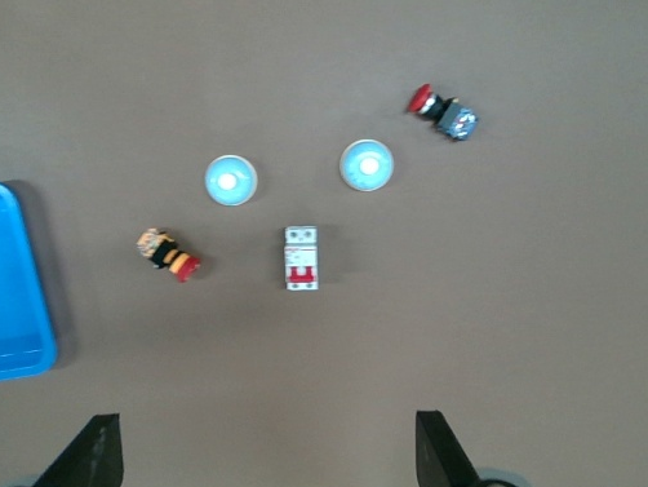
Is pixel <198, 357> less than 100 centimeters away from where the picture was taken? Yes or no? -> Yes
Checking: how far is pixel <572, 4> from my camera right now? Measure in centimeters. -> Around 59.9 centimeters
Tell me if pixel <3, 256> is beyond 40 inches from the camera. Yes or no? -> No
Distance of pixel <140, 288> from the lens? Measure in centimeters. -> Around 66.0 centimeters
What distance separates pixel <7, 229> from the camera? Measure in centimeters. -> Around 64.2 centimeters
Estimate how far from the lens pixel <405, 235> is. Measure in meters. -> Around 0.650 meters
